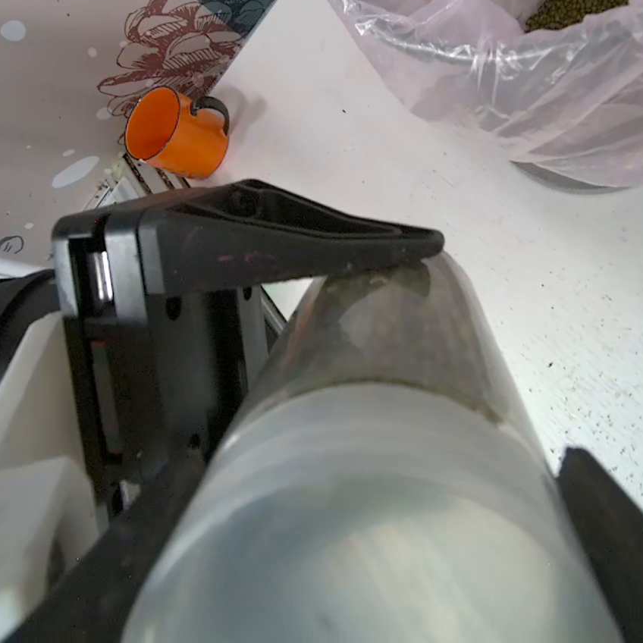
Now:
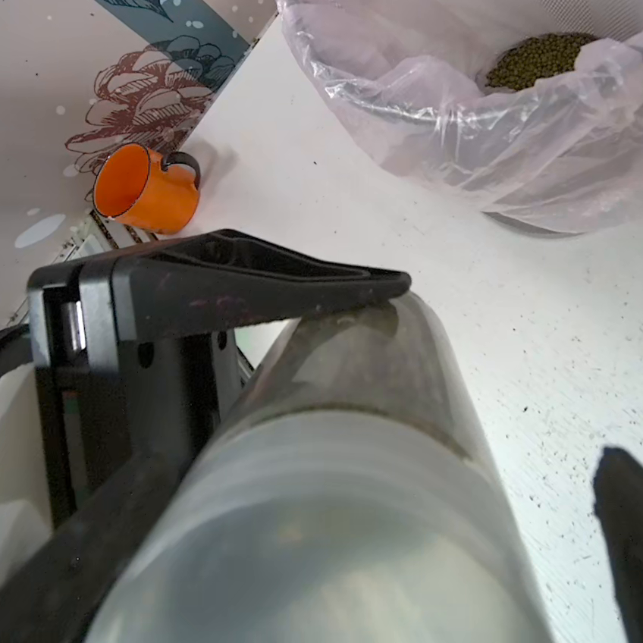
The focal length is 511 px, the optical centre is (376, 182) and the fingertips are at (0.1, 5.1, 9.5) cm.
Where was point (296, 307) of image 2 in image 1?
[327, 265]
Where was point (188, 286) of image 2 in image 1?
[216, 241]
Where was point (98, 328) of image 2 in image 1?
[125, 280]
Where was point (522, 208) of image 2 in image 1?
[559, 158]
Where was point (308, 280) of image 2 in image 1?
[339, 237]
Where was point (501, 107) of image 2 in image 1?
[545, 45]
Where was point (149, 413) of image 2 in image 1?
[177, 365]
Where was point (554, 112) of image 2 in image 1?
[604, 51]
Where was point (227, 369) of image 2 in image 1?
[252, 319]
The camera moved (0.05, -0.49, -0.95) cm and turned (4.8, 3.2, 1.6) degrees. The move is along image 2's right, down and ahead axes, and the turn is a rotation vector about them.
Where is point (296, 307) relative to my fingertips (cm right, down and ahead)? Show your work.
In image 1: (327, 265)
Lens distortion: small, but non-square pixels can throw off triangulation
Depth by eye ≈ 13.8 cm
Right of the camera ≈ -2.1 cm
Down from the camera ≈ 3.1 cm
From the fingertips = (right, down, depth) − fingertips = (-2.1, 3.1, 13.8) − (0.1, 5.1, 9.5) = (-2.2, -2.0, 4.3) cm
Between the fingers? no
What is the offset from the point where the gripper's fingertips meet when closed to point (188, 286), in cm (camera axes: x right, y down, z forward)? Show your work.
In image 1: (216, 241)
Lens distortion: small, but non-square pixels can throw off triangulation
Depth by eye ≈ 13.0 cm
Right of the camera = (x − centre x) × depth ÷ focal length = (188 − 376) × 13.0 ÷ 511 = -4.8 cm
Down from the camera = (y − centre y) × depth ÷ focal length = (286 − 182) × 13.0 ÷ 511 = 2.6 cm
From the fingertips = (right, down, depth) − fingertips = (-4.8, 2.6, 13.0) − (0.1, 5.1, 9.5) = (-4.9, -2.5, 3.5) cm
Between the fingers? no
